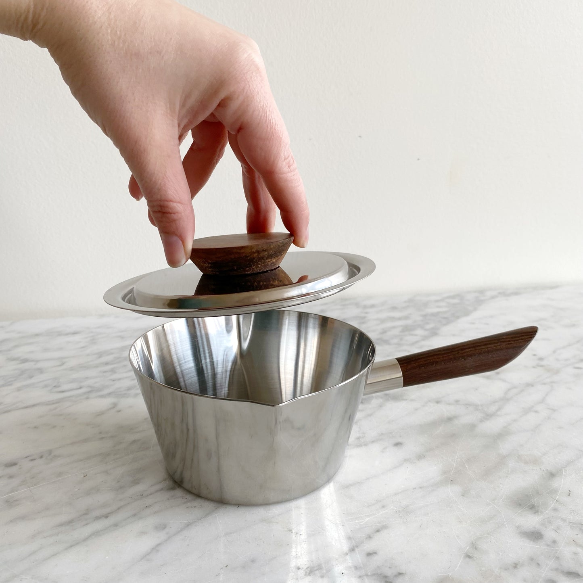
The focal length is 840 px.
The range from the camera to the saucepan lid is 43 cm.
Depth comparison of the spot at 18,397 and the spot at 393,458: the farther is the spot at 18,397.
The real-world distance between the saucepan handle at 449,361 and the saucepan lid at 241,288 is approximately 15 cm.
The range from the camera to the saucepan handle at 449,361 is 51 cm.
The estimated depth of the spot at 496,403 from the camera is 57 cm.
